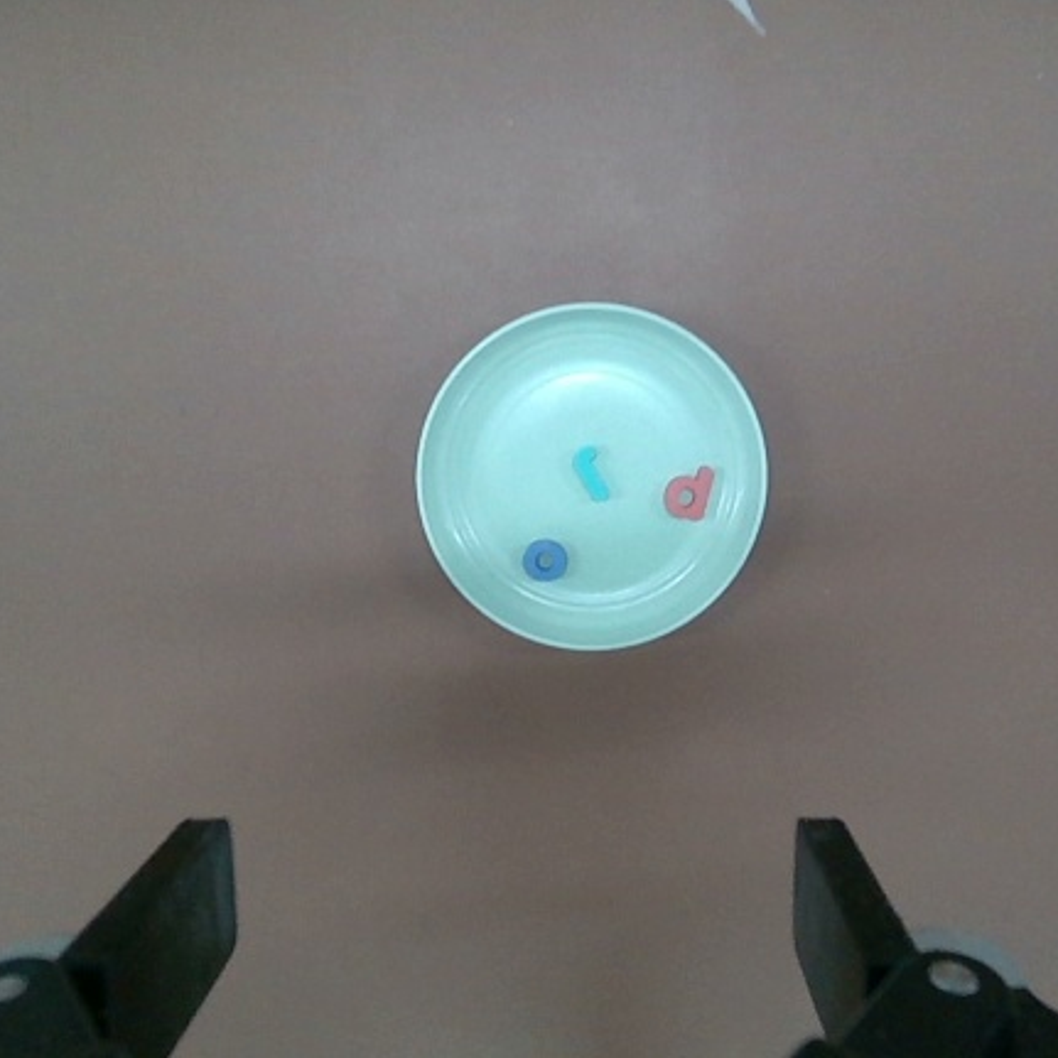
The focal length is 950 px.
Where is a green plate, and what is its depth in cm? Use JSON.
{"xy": [595, 445], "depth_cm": 55.3}
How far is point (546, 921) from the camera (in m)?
0.596
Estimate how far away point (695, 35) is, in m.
0.533
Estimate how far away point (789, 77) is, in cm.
53.6
